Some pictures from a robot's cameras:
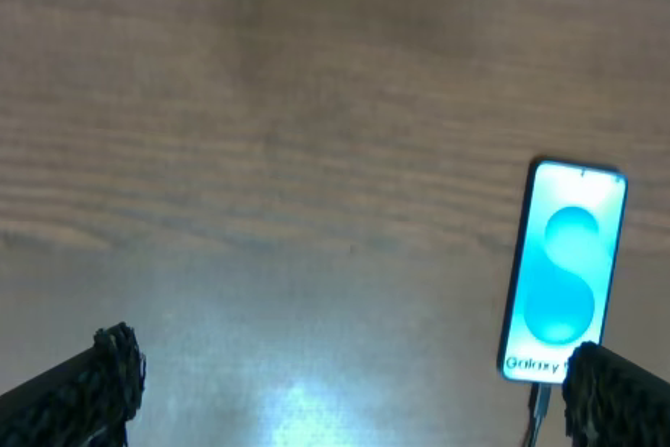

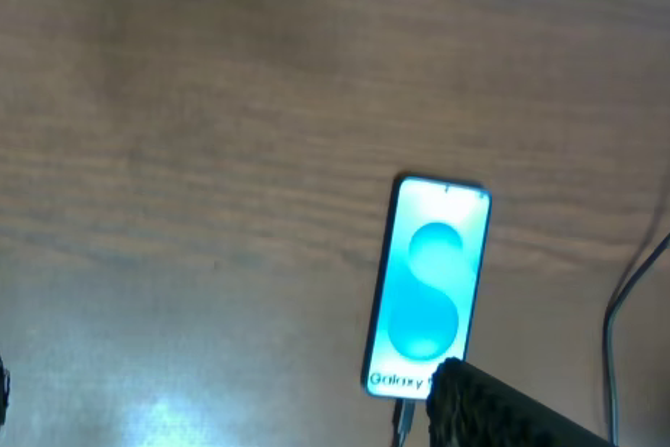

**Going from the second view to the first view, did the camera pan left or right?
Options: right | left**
left

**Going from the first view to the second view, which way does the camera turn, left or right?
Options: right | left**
right

